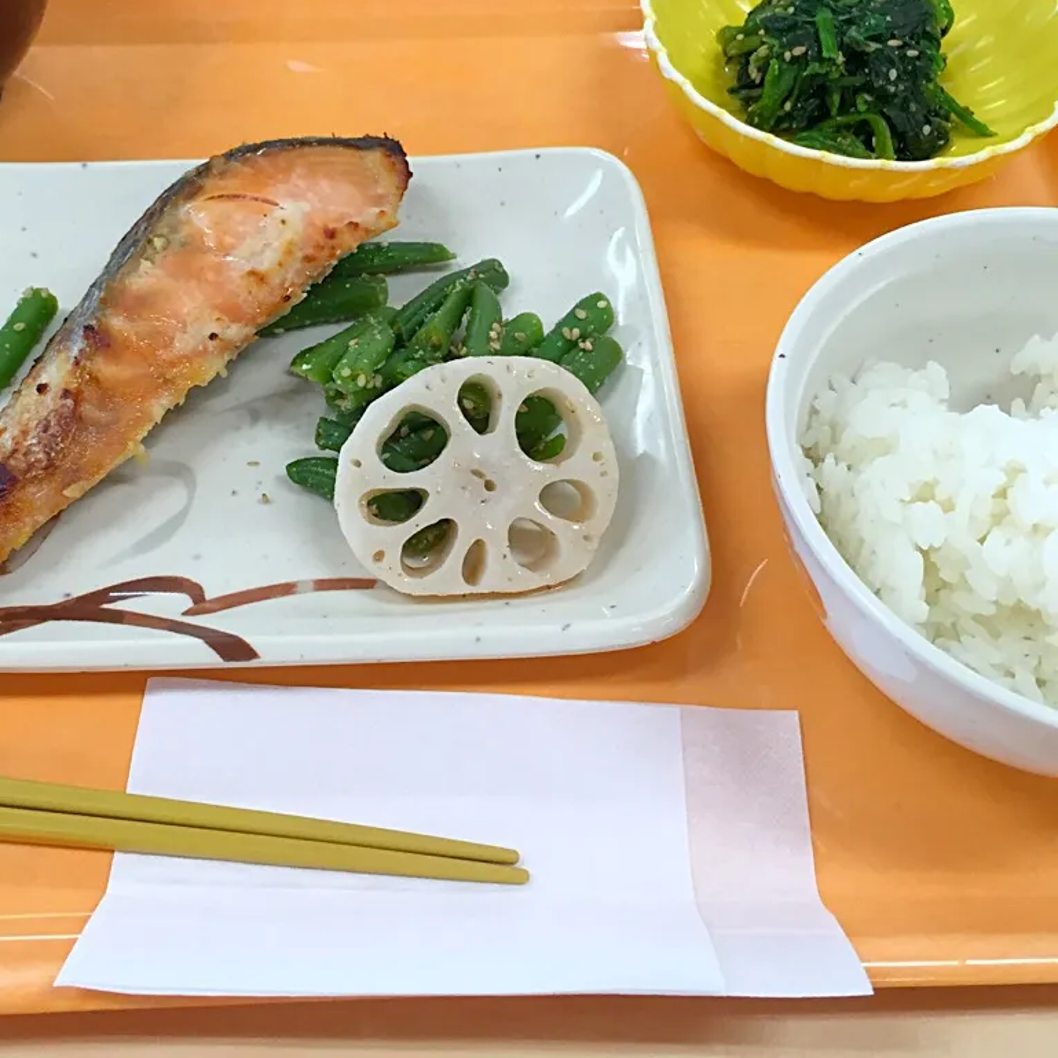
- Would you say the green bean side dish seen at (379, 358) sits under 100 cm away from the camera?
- yes
